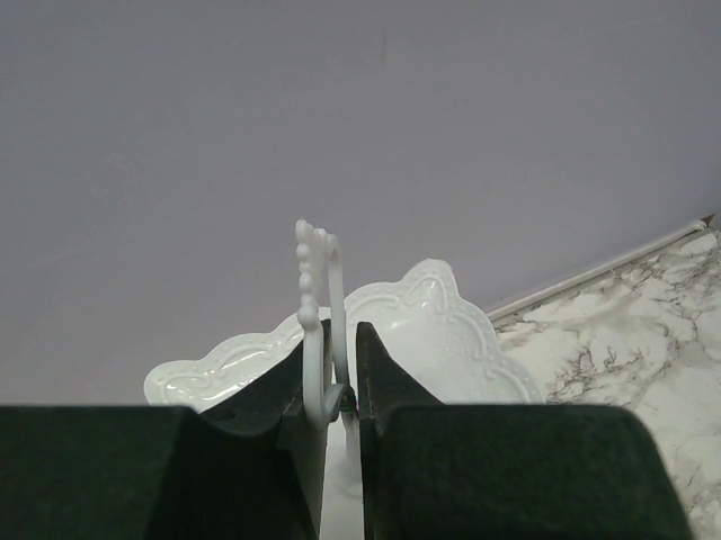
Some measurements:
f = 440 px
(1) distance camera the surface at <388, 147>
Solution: 359 millimetres
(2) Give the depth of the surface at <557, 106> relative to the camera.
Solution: 411 millimetres
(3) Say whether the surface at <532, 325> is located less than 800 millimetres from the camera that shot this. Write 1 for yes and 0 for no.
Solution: 1
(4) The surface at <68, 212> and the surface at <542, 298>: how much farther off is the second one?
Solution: 273 millimetres
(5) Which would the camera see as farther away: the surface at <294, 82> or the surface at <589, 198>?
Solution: the surface at <589, 198>
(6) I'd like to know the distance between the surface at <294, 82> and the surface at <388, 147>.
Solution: 95 millimetres
